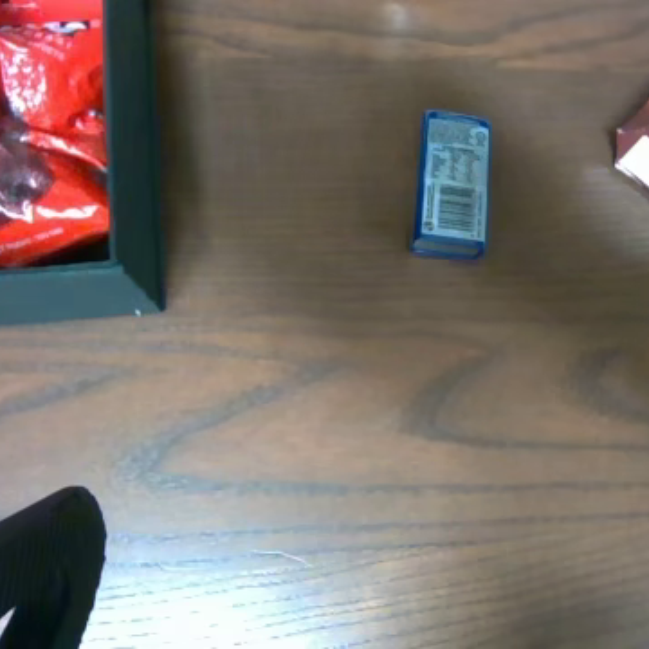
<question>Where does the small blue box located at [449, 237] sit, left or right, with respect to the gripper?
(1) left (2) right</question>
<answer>(2) right</answer>
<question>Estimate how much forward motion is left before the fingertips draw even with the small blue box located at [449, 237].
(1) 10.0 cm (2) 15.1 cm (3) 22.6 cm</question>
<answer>(3) 22.6 cm</answer>
